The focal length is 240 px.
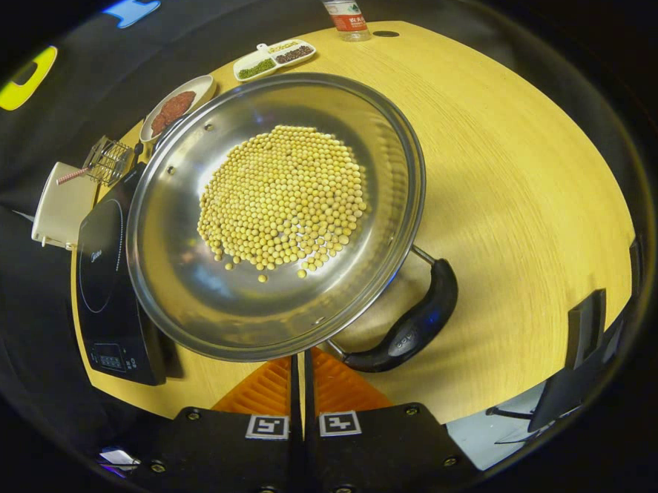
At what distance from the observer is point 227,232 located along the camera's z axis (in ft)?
0.68

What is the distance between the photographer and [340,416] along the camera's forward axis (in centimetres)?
6.4

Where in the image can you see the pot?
(188, 290)

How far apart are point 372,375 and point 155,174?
0.32 metres

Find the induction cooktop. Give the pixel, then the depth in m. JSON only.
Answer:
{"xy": [107, 290], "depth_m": 0.209}

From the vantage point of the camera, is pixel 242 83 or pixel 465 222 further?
pixel 242 83

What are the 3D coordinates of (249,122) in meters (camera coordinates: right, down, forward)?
(-0.080, -0.154, 0.216)

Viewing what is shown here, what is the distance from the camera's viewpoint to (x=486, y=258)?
17.6 centimetres

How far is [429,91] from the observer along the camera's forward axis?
0.762 feet

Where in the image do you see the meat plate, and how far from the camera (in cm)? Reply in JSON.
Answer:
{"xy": [173, 109], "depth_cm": 33.1}

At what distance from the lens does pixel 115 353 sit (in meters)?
0.18

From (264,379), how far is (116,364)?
278 mm

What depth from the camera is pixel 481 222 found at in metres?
0.18

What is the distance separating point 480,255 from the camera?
178mm

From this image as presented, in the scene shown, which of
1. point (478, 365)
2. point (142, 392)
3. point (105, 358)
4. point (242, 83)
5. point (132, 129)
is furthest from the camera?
point (132, 129)

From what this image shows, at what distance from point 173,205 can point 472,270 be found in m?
0.30

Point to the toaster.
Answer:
[58, 214]

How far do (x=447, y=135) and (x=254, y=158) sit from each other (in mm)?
211

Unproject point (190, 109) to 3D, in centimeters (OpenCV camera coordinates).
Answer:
(-22.6, -27.5, 29.5)

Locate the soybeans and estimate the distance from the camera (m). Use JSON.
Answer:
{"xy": [283, 197], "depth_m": 0.199}

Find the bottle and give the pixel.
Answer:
[343, 12]

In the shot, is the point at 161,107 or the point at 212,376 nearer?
the point at 212,376

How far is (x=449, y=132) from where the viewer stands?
215 mm
